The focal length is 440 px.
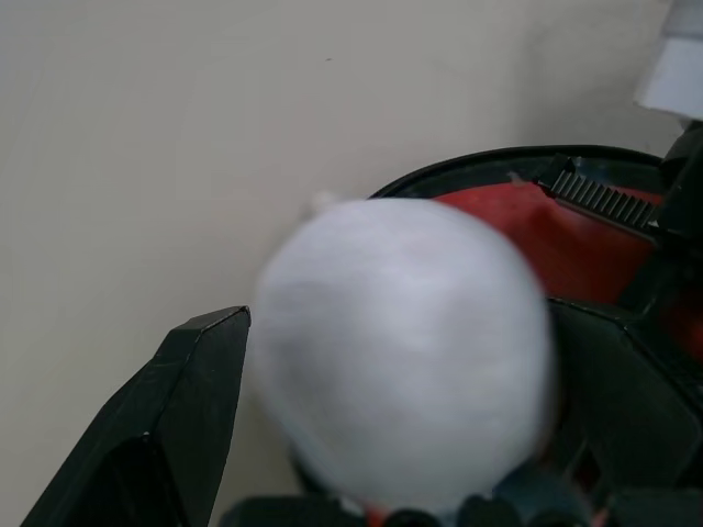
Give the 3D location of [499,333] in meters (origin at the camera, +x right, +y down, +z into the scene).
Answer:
(0.030, 0.014, 0.086)

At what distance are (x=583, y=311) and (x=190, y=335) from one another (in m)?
0.07

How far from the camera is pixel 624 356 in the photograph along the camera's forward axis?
7.3 centimetres

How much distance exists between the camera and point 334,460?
3.48 inches

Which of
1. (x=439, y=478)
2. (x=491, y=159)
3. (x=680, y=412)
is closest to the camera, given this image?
(x=680, y=412)

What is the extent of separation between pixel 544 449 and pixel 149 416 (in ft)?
0.25

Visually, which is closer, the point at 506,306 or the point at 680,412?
the point at 680,412

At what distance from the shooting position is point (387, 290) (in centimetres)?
8.6

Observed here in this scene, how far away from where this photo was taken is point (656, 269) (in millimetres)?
113

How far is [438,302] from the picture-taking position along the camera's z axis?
0.09 m

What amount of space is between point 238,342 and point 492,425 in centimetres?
5.3

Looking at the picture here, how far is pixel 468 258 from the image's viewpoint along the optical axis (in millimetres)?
91

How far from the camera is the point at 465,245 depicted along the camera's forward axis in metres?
0.09

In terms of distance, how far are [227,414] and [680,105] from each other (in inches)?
4.88

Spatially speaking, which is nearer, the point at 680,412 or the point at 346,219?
the point at 680,412

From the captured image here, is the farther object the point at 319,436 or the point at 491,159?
the point at 491,159

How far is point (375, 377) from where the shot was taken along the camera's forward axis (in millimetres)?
85

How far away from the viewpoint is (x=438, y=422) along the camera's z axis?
0.08m

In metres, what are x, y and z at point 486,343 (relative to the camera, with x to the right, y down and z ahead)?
(0.027, 0.015, 0.085)

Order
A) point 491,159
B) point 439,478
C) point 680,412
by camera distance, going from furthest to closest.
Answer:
point 491,159 → point 439,478 → point 680,412

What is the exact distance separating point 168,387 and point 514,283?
6.9cm

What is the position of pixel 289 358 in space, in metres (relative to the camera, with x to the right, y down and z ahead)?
(-0.013, 0.020, 0.092)

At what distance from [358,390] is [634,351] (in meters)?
0.05
